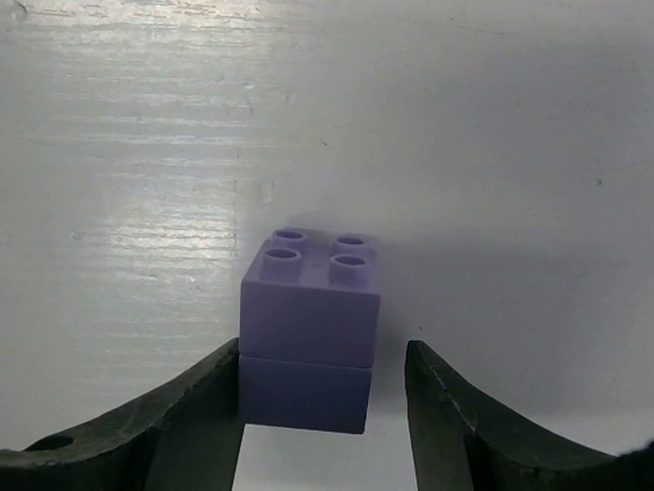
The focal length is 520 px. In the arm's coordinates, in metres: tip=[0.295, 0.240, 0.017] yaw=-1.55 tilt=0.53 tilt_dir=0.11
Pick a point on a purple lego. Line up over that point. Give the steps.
Purple lego: pixel (309, 321)
Where the gripper would land: (326, 352)
Gap right in the picture ≈ -0.002 m
Gap up in the picture ≈ 0.022 m
Picture right, in the arm's axes = (cos(yaw), sin(yaw)) = (cos(-1.55), sin(-1.55)) = (0.021, -1.000)
Picture up, in the arm's axes = (-sin(yaw), cos(yaw)) = (1.000, 0.021)
Move = gap right × picture right + gap up × picture up = -0.002 × (0.021, -1.000) + 0.022 × (1.000, 0.021) = (0.022, 0.002) m
Goal = tip + move = (0.295, 0.240) + (0.022, 0.002) = (0.317, 0.242) m
Distance to move = √(0.022² + 0.002²) = 0.022 m
Lined up before moving (within 0.02 m)? 0.022 ≥ 0.02, so no
